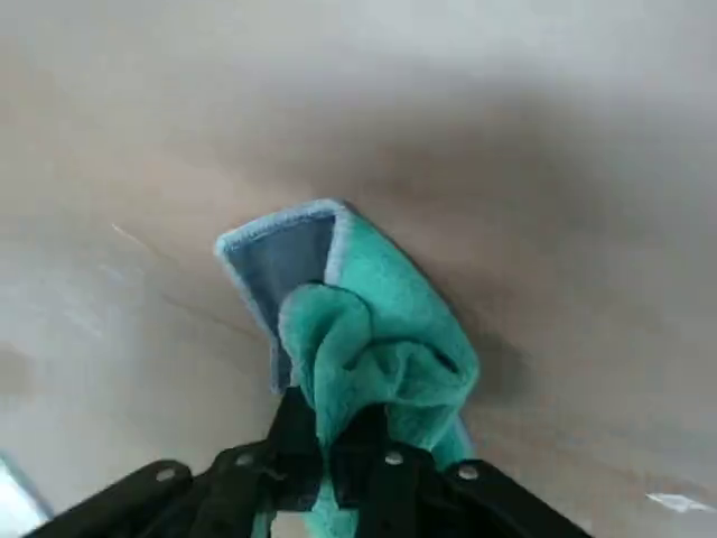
(1) From this vantage point, how far off is the cloth near <381, 337>? (in millimetres)
Solution: 142 millimetres
(2) Distance from the spot at pixel <132, 326> to the cloth near <381, 337>? (in millimetres)
Solution: 127 millimetres
(3) What's the range from the camera to the spot at pixel <52, 167>? (in millimetres)
Solution: 172 millimetres
(4) Say the depth of the spot at pixel <12, 215>. (in millimetres)
Solution: 189 millimetres
